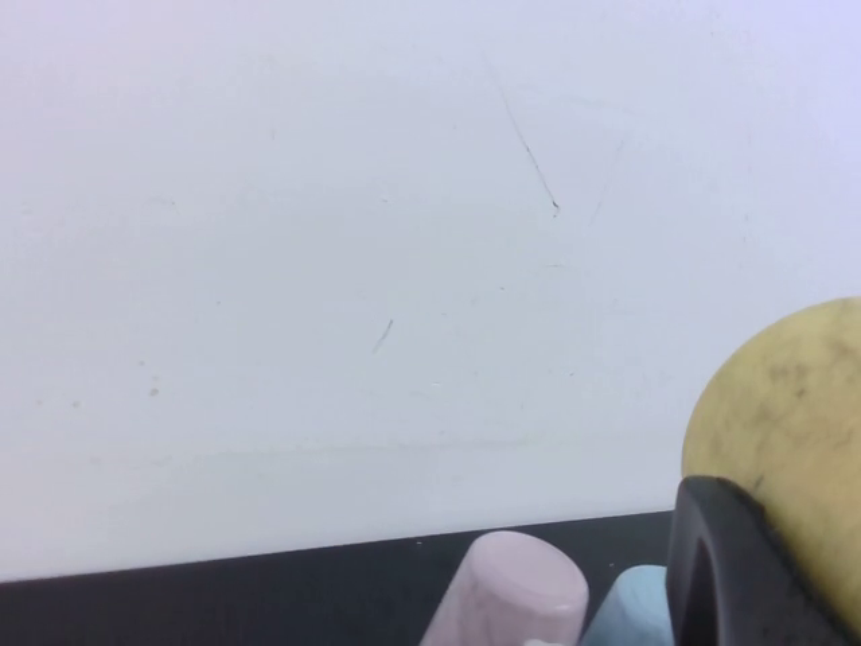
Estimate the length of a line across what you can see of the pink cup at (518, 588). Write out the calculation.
Real size ≈ 6.8 cm
Endpoints: (448, 588), (587, 588)
Apparent size = 587 - 448 = 139 px
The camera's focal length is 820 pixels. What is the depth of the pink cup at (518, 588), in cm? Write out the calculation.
Distance from the camera = focal length · real size / apparent size = 820 · 6.8 / 139 = 40.1 cm
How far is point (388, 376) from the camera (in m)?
0.600
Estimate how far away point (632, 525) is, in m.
0.839
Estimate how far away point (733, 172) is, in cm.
68.4
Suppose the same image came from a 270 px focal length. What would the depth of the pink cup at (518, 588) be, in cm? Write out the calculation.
Distance from the camera = focal length · real size / apparent size = 270 · 6.8 / 139 = 13.2 cm
